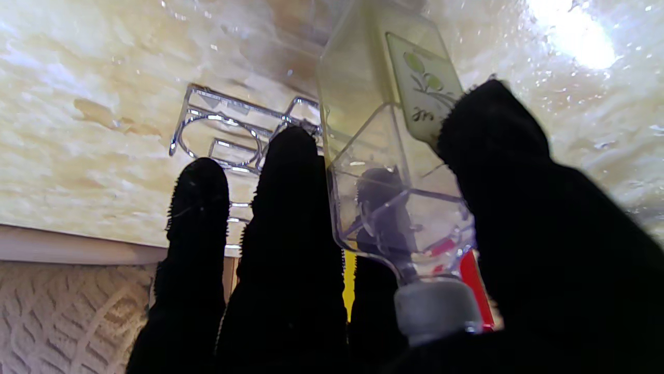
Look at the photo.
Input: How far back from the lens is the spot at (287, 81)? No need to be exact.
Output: 18 cm.
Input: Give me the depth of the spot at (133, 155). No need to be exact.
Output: 25 cm.
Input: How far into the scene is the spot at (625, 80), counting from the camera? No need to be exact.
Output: 18 cm.
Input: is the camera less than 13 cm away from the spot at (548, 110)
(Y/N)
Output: N.
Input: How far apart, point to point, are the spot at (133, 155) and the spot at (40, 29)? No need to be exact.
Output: 11 cm.
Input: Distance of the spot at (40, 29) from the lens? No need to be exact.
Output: 15 cm.
